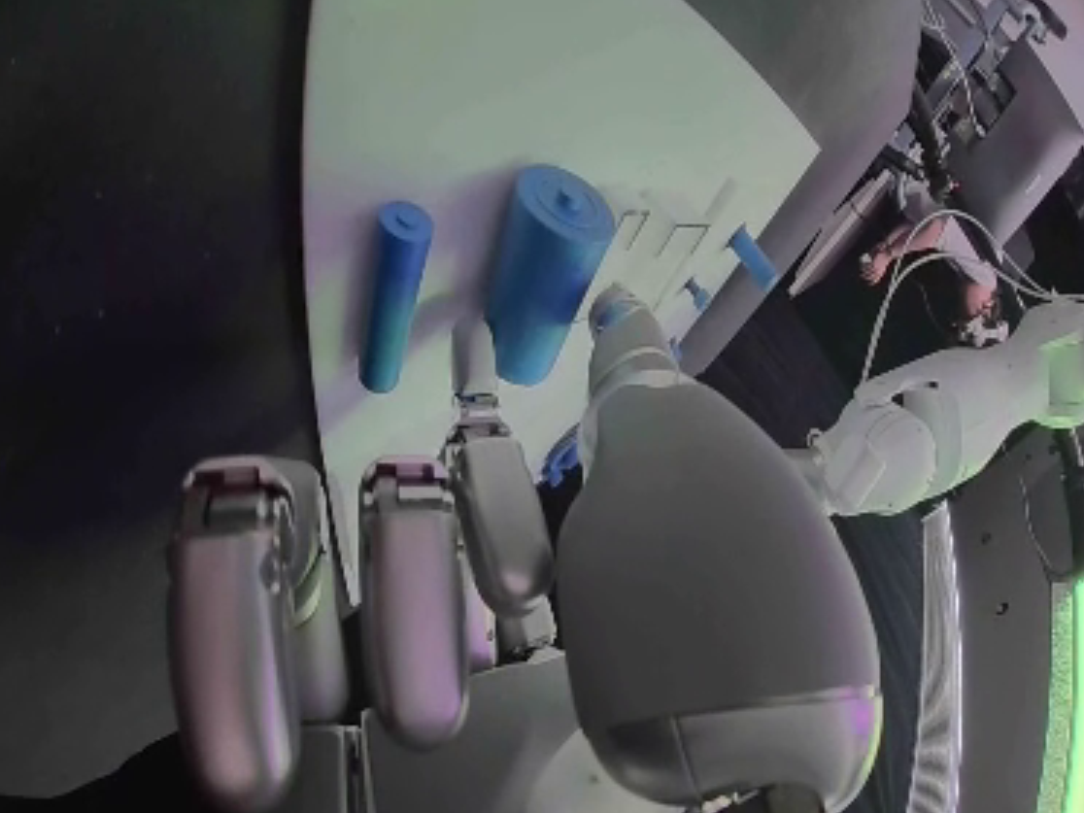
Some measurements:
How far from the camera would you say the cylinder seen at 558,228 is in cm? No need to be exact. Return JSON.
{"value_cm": 10}
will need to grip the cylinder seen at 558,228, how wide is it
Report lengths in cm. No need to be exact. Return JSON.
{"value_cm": 3}
